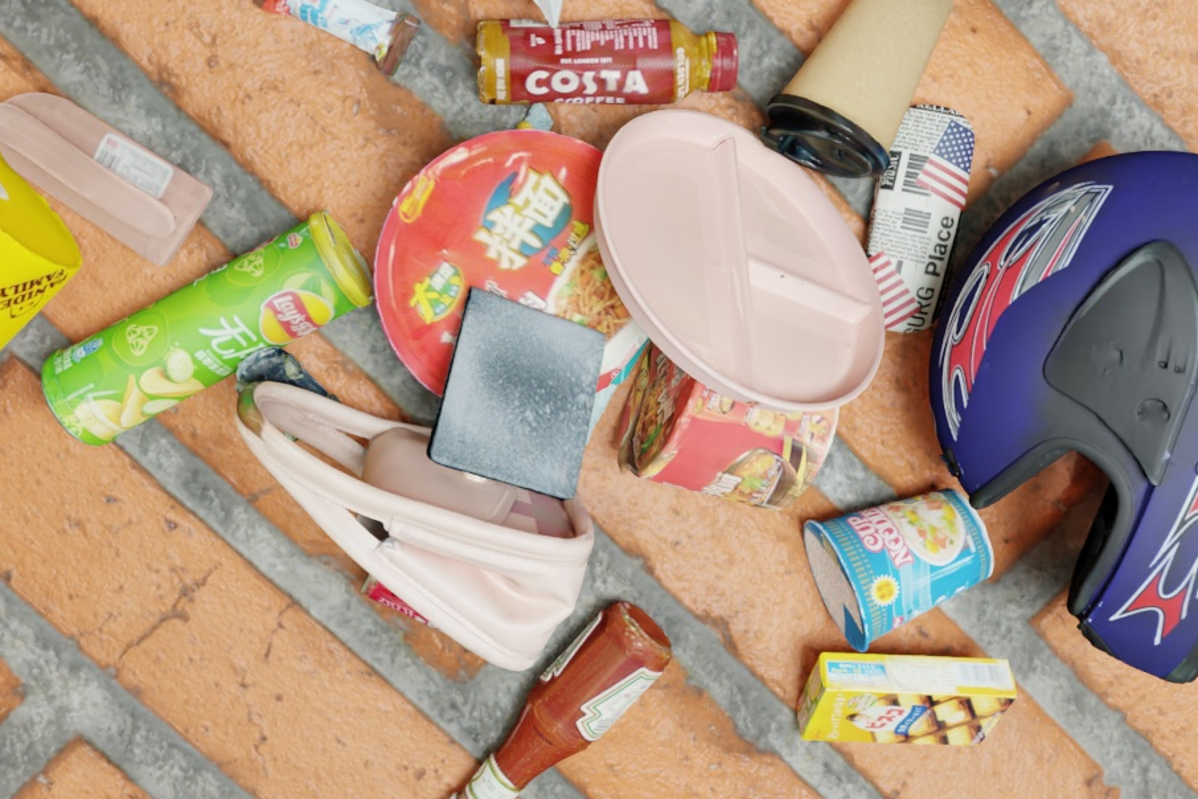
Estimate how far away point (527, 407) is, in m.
0.76
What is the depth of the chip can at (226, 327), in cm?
81.8
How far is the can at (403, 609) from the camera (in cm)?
86.2
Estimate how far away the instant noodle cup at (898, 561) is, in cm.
86.9
